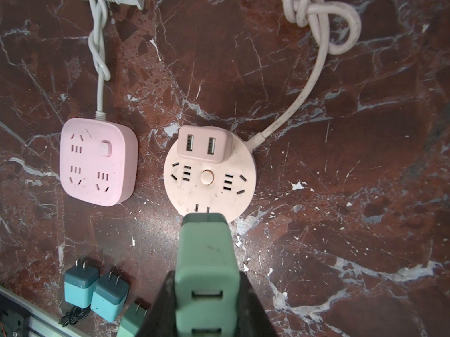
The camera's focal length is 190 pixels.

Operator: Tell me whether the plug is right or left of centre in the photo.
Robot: left
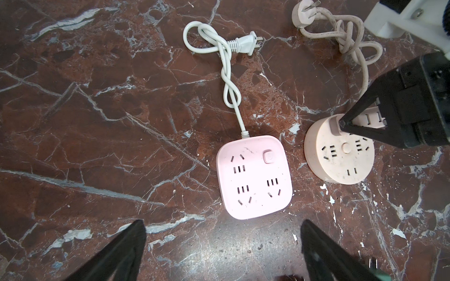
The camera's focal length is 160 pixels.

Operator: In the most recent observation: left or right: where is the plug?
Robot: right
